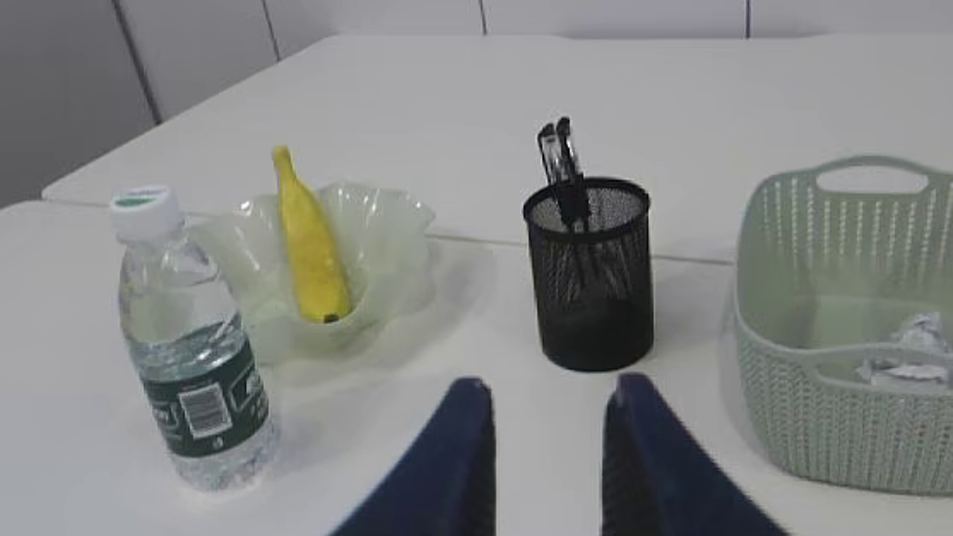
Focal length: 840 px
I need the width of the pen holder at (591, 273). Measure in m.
approx. 0.076 m
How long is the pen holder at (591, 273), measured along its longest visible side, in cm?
approx. 13.0 cm
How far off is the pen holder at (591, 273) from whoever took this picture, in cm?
approx. 51.8 cm
